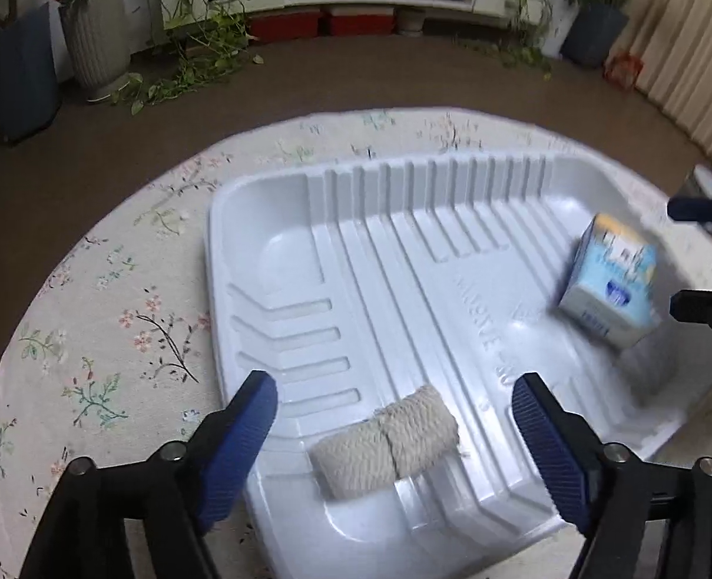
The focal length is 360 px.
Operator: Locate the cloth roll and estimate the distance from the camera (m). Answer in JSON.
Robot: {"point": [387, 447], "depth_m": 0.13}
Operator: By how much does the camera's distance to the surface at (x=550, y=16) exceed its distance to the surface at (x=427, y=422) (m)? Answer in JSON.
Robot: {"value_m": 1.35}
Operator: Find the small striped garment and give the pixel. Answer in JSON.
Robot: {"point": null}
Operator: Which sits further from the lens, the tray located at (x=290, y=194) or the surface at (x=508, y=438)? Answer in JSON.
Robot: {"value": "tray located at (x=290, y=194)"}
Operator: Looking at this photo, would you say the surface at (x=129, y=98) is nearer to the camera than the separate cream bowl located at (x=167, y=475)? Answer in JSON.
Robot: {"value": null}
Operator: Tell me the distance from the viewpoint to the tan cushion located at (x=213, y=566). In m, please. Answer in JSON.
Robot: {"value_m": null}
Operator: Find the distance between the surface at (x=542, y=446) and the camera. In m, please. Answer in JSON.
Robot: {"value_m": 0.08}
